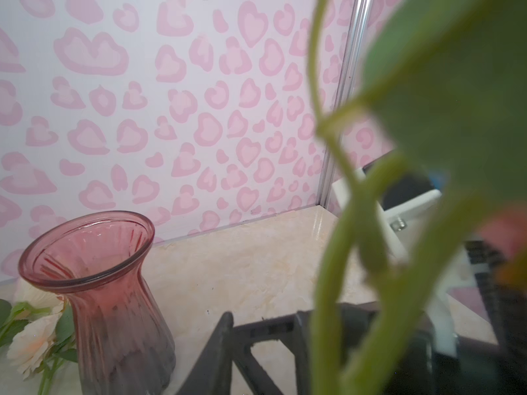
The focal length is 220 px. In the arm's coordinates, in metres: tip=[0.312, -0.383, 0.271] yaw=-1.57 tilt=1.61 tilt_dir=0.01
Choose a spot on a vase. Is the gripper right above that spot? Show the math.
Vase: pixel (83, 262)
Where the gripper would land: (253, 388)
Gap right in the picture ≈ -0.169 m
Gap up in the picture ≈ 0.111 m
Picture right, in the arm's axes = (cos(yaw), sin(yaw)) = (cos(-1.57), sin(-1.57)) = (0.001, -1.000)
Picture up, in the arm's axes = (-sin(yaw), cos(yaw)) = (1.000, 0.001)
Move = gap right × picture right + gap up × picture up = -0.169 × (0.001, -1.000) + 0.111 × (1.000, 0.001) = (0.111, 0.169) m
New position = tip + move = (0.312, -0.383) + (0.111, 0.169) = (0.423, -0.214) m
Length of the move = √(0.111² + 0.169²) = 0.202 m
Lined up (within 0.02 m)? 0.202 ≥ 0.02, so no
